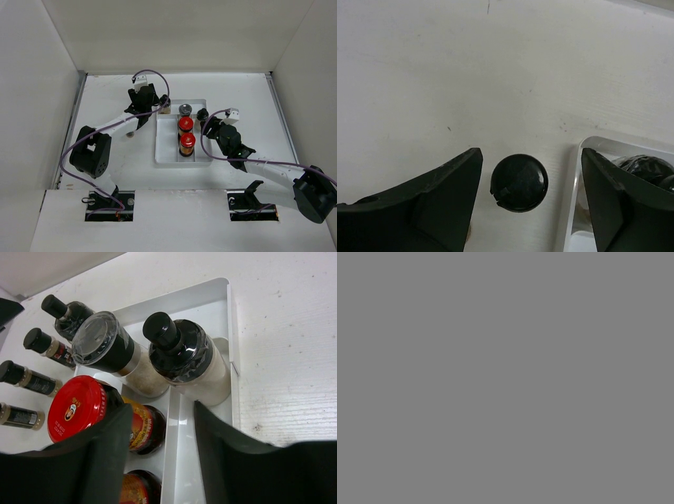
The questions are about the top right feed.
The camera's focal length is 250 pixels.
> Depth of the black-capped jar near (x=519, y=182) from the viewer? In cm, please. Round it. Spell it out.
Eighteen centimetres
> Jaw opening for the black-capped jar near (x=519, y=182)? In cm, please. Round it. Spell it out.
Four centimetres
